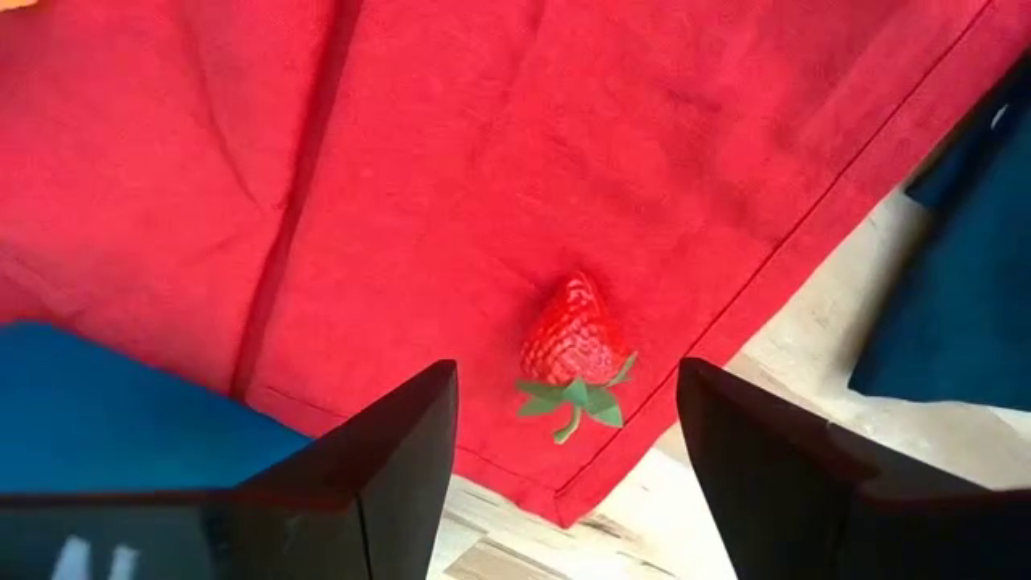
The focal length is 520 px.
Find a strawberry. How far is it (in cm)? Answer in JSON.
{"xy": [577, 360], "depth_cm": 15.3}
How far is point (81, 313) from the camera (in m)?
0.19
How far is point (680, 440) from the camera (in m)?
0.20
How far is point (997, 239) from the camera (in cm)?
14.0
